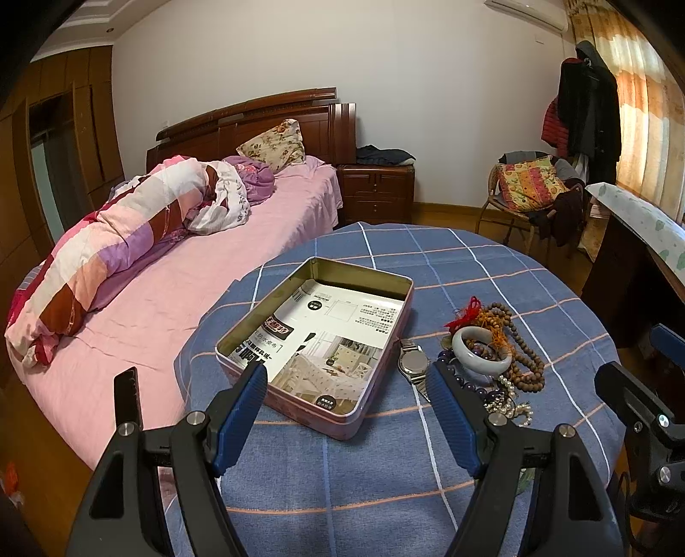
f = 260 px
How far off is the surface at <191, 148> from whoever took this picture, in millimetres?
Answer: 1733mm
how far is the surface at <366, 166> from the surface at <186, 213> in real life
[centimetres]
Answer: 126.2cm
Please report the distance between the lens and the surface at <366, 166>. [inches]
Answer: 66.5in
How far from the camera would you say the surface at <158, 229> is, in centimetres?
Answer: 76.6cm
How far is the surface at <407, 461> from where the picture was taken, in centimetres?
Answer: 19.0cm
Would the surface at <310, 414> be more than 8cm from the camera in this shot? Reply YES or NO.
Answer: YES
